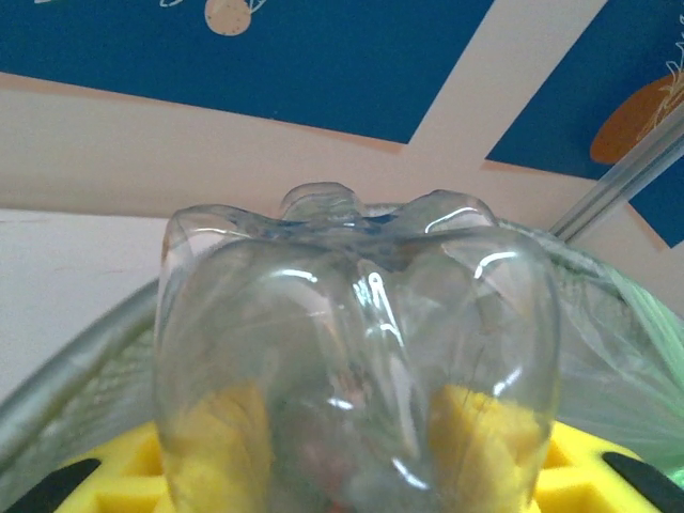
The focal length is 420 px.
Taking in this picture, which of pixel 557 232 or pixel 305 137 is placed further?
pixel 557 232

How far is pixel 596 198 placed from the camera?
678 millimetres

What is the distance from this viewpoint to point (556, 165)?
0.60 meters

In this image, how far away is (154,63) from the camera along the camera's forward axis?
0.34 meters

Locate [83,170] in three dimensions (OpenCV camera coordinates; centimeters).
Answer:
(-25.1, -8.3, 40.4)

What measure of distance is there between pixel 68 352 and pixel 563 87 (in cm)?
57.0

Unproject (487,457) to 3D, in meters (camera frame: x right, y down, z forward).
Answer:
(0.023, 0.032, 0.066)

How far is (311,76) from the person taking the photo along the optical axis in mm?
392

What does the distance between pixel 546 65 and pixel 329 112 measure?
246 mm

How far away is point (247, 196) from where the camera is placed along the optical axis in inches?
19.25

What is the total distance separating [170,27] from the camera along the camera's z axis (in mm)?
326

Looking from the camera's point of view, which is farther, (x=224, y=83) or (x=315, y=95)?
(x=315, y=95)

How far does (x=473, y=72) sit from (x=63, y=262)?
44.2 centimetres

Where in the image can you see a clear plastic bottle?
(358, 342)

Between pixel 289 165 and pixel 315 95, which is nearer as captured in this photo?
pixel 315 95

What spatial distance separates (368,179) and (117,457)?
0.48 m

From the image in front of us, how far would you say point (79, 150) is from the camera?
38.6 cm

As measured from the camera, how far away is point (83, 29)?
31.1 centimetres
